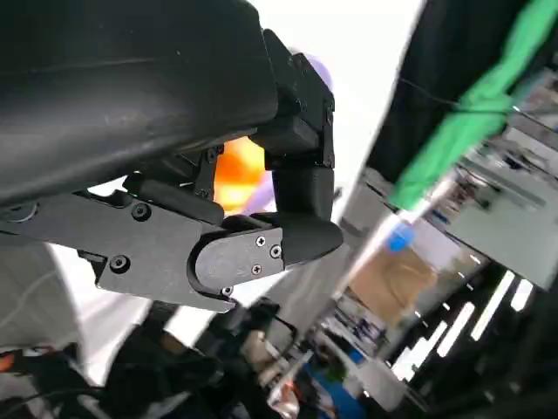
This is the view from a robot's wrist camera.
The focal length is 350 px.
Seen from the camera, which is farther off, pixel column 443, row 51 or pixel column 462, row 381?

Pixel column 462, row 381.

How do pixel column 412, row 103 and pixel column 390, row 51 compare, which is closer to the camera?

Pixel column 390, row 51.

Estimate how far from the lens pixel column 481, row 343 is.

386.9 cm.

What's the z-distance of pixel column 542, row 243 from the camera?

112.9 cm.

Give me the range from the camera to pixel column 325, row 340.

452.6 cm.

